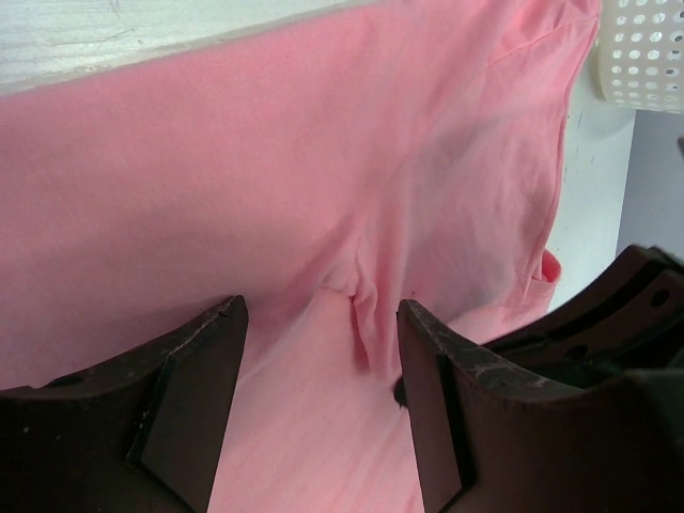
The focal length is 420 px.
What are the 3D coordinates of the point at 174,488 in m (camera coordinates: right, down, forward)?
(-0.034, 0.049, 0.089)

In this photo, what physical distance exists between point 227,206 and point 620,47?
0.332 m

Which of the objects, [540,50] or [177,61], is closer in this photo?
[177,61]

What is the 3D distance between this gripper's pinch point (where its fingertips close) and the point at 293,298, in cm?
2.2

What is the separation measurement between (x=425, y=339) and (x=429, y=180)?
12.5cm

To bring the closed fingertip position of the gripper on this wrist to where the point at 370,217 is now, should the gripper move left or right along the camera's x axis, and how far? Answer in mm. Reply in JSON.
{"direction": "right", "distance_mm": 21}

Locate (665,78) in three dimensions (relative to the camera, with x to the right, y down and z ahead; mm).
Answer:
(239, -131, 300)

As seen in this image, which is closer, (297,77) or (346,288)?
(297,77)

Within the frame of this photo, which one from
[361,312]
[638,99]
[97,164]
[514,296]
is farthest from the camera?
[638,99]

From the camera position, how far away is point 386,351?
217mm

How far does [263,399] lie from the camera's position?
171 mm

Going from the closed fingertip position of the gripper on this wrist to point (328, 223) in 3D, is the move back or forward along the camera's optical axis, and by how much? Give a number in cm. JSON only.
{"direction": "forward", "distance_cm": 2.1}

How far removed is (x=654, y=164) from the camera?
0.503 meters

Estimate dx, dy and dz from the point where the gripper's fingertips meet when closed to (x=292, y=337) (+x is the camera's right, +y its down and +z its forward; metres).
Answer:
(-0.012, 0.015, 0.025)

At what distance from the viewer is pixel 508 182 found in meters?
0.264

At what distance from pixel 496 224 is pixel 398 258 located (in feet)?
0.314

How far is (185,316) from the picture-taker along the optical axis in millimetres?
139

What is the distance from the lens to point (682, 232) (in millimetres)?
512

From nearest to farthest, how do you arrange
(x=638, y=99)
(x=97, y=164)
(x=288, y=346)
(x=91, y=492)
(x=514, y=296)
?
(x=91, y=492) < (x=97, y=164) < (x=288, y=346) < (x=514, y=296) < (x=638, y=99)

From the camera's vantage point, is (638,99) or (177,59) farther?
(638,99)

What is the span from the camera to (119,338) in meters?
0.126

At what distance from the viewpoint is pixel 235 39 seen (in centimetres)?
13.0

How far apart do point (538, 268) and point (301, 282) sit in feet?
0.733

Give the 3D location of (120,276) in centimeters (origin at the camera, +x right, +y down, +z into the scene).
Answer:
(-6.2, 0.5, 12.2)

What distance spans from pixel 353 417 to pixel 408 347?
4.24 inches

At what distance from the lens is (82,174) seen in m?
0.110

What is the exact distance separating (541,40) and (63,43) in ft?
0.831
